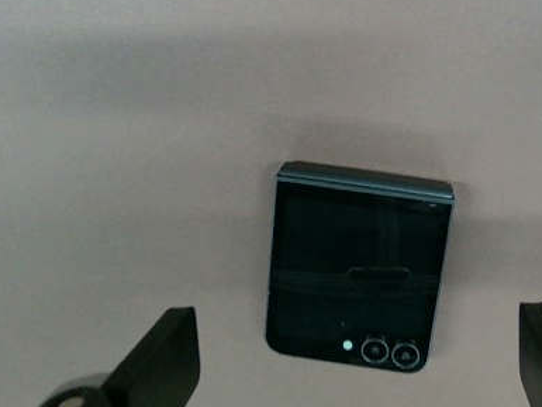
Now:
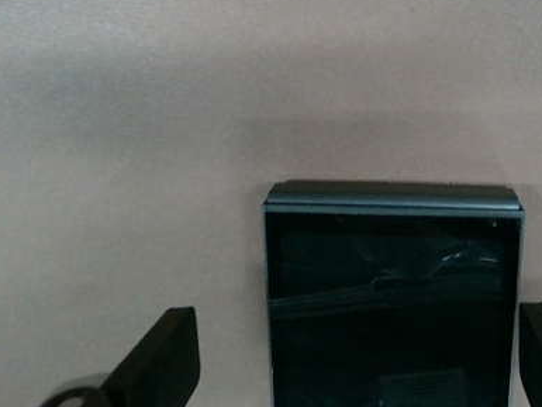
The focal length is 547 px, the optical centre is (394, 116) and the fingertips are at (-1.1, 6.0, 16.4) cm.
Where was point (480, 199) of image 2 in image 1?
[427, 188]
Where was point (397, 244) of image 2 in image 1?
[367, 214]
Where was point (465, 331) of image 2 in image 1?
[406, 279]
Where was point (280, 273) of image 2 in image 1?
[283, 226]
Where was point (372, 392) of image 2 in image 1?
[337, 315]
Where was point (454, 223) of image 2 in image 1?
[406, 203]
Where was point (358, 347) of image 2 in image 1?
[331, 282]
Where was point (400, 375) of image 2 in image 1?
[359, 305]
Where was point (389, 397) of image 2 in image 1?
[348, 320]
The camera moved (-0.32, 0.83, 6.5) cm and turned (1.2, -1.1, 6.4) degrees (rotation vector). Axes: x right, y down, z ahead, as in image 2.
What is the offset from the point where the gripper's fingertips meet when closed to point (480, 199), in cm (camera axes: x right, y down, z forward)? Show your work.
In image 1: (427, 188)
Lens distortion: small
Without the rotation = (427, 188) rotated by (-1.2, 1.1, -6.4) degrees = (446, 195)
Disparity in x = 446 − 480 = -34 px
Pixels from centre = 446 − 394 = 52 px
Depth = (focal length × move right − pixels from centre × move ahead) / disparity = (547 × (-0.32) − 52 × 6.5) / (-34) = (-175.04 − 338) / (-34) = -513.04 / (-34) = 15.1 cm
Right of the camera = (x − centre x) × depth / focal length = (480 − 394) × 15.1 / 547 = 2.4 cm
Down from the camera = (y − centre y) × depth / focal length = (199 − 116) × 15.1 / 547 = 2.3 cm
Offset = (right, down, depth) − fingertips = (2.4, 2.3, 15.1) − (-1.1, 6.0, 16.4) = (3.5, -3.7, -1.3) cm
Would closing now pinch that exact spot? no
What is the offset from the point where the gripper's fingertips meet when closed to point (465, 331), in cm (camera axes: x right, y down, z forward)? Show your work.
In image 1: (406, 279)
Lens distortion: small
Without the rotation = (406, 279) rotated by (-1.2, 1.1, -6.4) degrees = (435, 289)
Disparity in y = 289 − 331 = -42 px
Pixels from centre = 289 − 116 = 173 px
Depth = (focal length × move down − pixels from centre × move ahead) / disparity = (547 × 0.83 − 173 × 6.5) / (-42) = (454.01 − 1124.5) / (-42) = -670.49 / (-42) = 16.0 cm
Right of the camera = (x − centre x) × depth / focal length = (465 − 394) × 16.0 / 547 = 2.1 cm
Down from the camera = (y − centre y) × depth / focal length = (331 − 116) × 16.0 / 547 = 6.3 cm
Offset = (right, down, depth) − fingertips = (2.1, 6.3, 16.0) − (-1.1, 6.0, 16.4) = (3.2, 0.3, -0.4) cm
Would closing now pinch that exact spot? maybe
